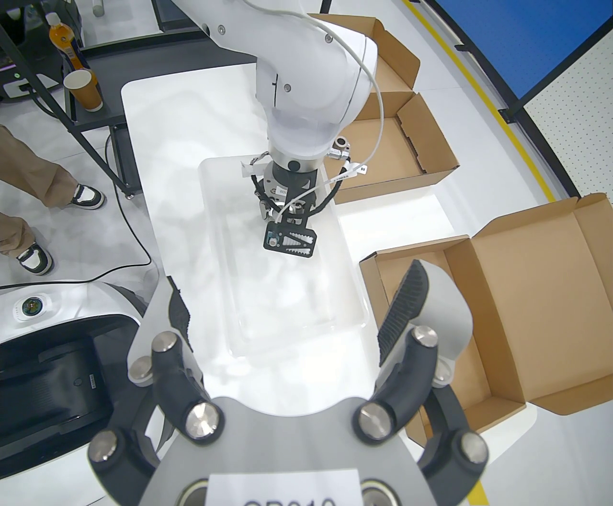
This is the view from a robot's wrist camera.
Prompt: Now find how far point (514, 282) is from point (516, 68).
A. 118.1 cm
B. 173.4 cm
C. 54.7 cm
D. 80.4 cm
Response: B

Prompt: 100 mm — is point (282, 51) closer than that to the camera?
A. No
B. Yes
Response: A

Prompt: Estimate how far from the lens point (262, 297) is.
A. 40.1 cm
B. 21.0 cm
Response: A

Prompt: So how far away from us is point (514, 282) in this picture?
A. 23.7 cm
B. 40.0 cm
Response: B

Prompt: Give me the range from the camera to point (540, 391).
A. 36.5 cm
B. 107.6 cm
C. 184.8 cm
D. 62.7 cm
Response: A

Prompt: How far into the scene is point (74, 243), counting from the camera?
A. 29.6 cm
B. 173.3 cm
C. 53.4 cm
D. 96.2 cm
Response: D

